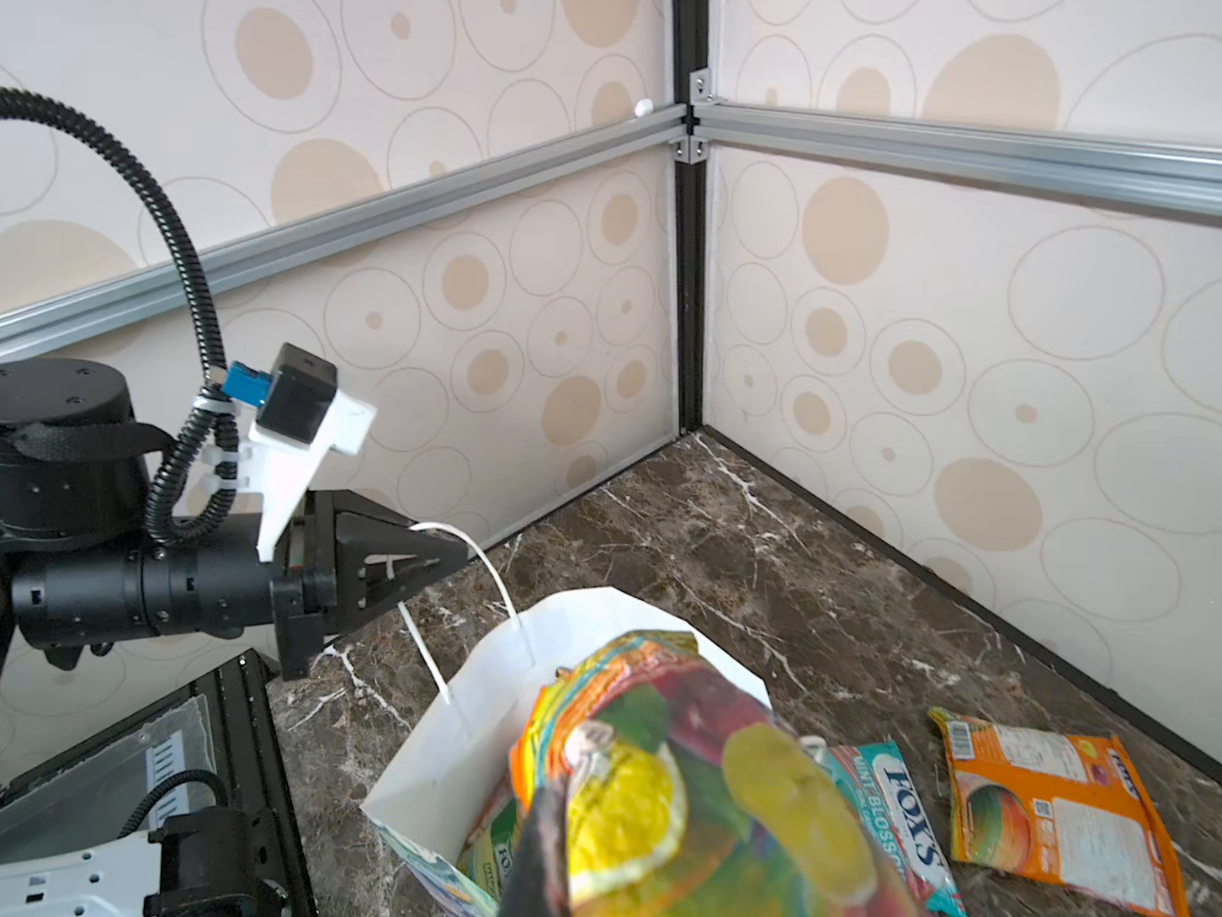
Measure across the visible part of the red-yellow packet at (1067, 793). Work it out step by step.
True size: about 12.9 cm
Opposite edges: (1041, 881), (1084, 736)
Size in the image = sqrt((1084 - 1041)^2 + (881 - 736)^2) = 151 px
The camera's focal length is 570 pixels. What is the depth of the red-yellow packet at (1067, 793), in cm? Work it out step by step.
Distance from the camera = focal length * true size / size in the image = 570 * 12.9 / 151 = 48.7 cm
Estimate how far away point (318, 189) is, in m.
0.534
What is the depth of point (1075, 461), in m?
0.520
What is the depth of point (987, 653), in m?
0.596
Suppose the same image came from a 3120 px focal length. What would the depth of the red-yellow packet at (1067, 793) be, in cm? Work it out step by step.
Distance from the camera = focal length * true size / size in the image = 3120 * 12.9 / 151 = 266.5 cm
